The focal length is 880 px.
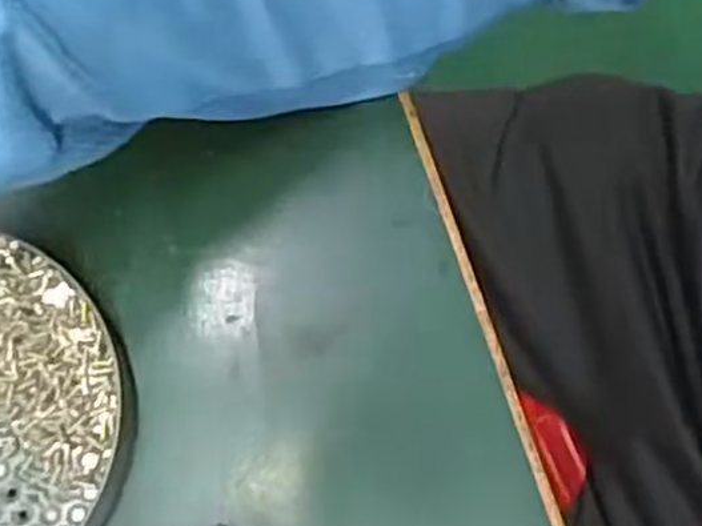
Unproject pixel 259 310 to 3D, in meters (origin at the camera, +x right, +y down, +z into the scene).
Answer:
(-0.029, 0.015, 0.282)

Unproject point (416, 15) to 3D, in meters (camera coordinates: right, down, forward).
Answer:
(0.021, -0.078, 0.274)

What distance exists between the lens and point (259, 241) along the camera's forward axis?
29.1cm

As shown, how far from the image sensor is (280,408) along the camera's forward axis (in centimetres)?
27.4

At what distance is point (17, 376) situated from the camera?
258 millimetres

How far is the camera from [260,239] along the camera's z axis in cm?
29.1

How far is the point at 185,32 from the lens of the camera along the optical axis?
0.740 ft

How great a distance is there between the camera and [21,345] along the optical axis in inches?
10.16

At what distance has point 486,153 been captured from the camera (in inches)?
19.99

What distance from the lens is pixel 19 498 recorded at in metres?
0.253

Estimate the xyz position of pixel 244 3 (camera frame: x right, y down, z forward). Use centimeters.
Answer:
(-2.8, -6.8, 23.3)

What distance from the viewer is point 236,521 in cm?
26.3
